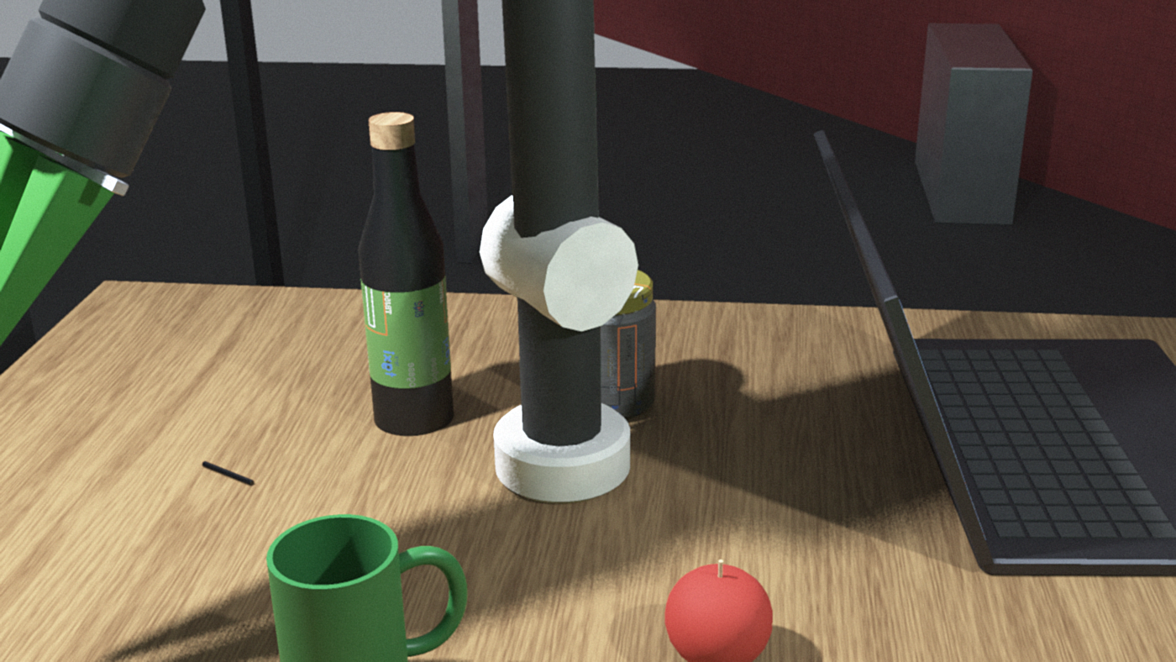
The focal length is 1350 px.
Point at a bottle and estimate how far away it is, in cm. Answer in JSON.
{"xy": [404, 291], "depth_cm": 93.8}
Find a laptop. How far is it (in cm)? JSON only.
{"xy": [1041, 436], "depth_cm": 95.1}
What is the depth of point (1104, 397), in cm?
100.3
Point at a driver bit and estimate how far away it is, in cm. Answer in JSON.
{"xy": [228, 473], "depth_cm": 93.7}
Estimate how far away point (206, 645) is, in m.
0.773
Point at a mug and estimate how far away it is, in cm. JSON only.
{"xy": [354, 606], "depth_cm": 66.7}
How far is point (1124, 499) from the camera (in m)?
0.876
